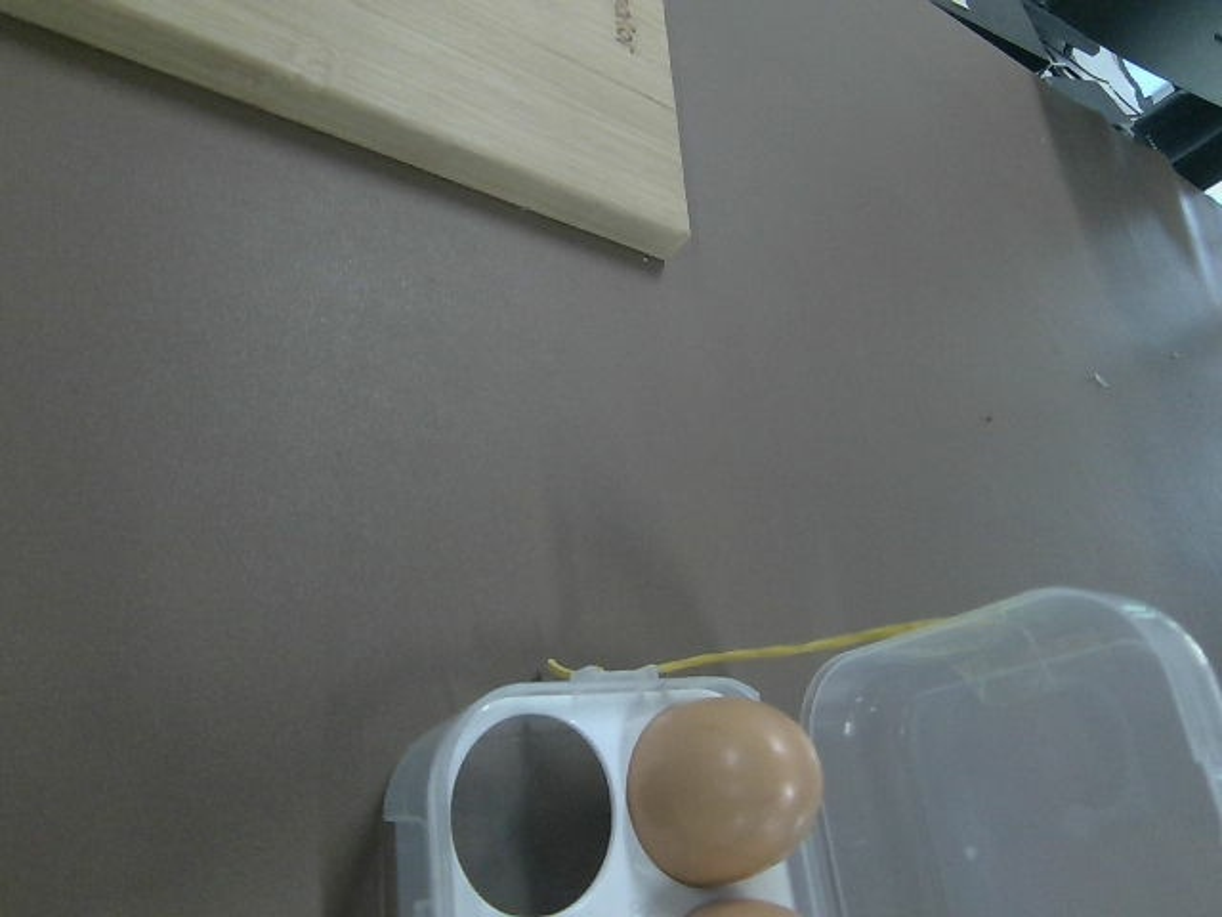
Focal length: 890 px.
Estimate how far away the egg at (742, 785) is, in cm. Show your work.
True span ~ 4.6 cm
Endpoints: (628, 809), (819, 770)
Apparent span = sqrt((819 - 628)**2 + (809 - 770)**2) = 195 px
Distance from the camera = focal length * true span / apparent span = 890 * 4.6 / 195 = 21.0 cm
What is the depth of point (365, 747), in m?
0.212
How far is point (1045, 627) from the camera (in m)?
0.194
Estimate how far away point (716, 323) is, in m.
0.350
